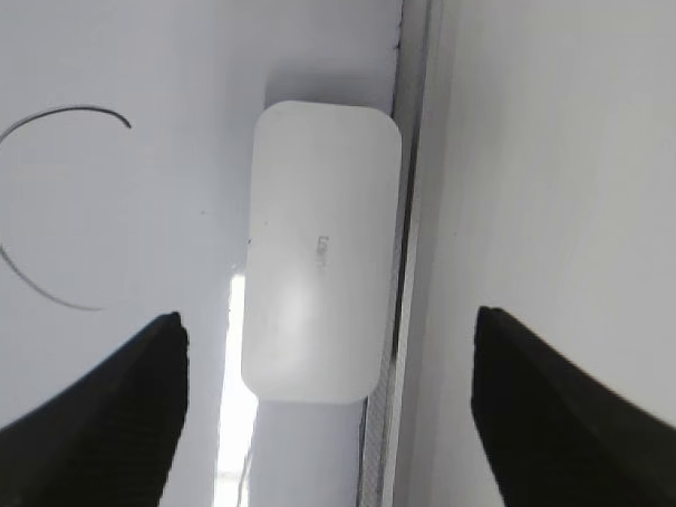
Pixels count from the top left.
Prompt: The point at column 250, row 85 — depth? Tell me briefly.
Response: Roughly 9.4 inches.

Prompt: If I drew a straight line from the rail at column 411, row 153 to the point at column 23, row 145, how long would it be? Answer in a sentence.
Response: It's about 6.7 inches.

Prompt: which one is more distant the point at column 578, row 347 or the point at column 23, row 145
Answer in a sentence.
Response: The point at column 578, row 347, it's more distant.

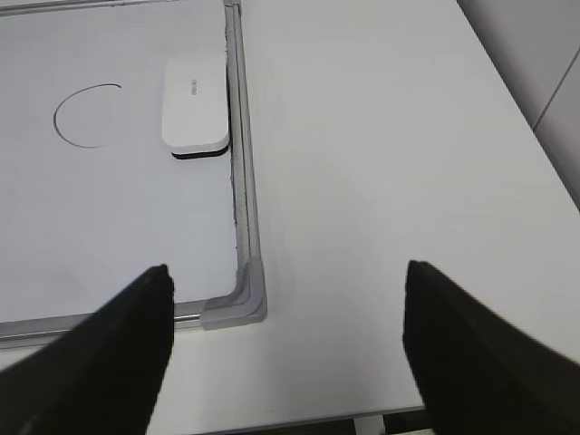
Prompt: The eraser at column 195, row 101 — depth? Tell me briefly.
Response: Roughly 16.7 inches.

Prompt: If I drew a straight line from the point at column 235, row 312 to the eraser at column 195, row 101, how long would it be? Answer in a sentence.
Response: It's about 8.3 inches.

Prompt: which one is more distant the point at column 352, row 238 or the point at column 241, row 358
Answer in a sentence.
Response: The point at column 352, row 238, it's more distant.

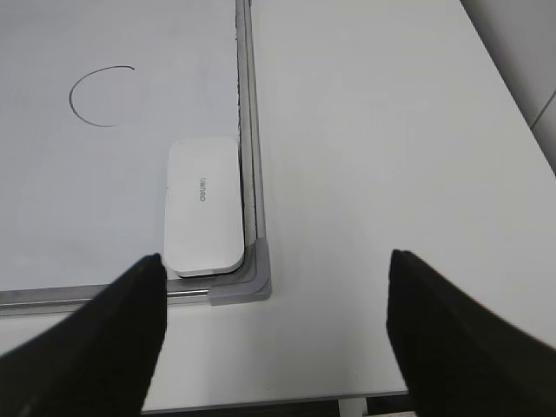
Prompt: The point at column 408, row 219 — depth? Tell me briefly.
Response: Roughly 14.5 inches.

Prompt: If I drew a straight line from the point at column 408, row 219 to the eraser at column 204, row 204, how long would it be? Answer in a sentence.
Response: It's about 6.8 inches.

